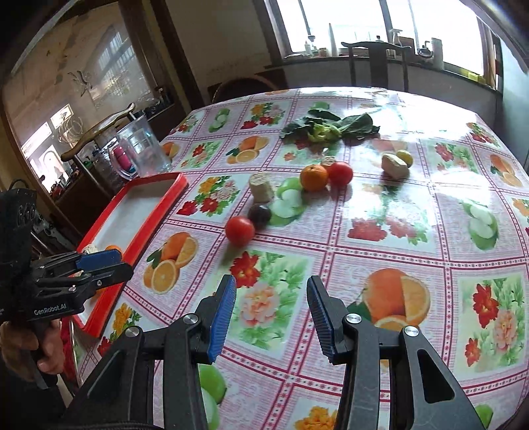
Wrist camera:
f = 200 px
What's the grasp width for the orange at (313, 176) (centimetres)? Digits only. 3.4
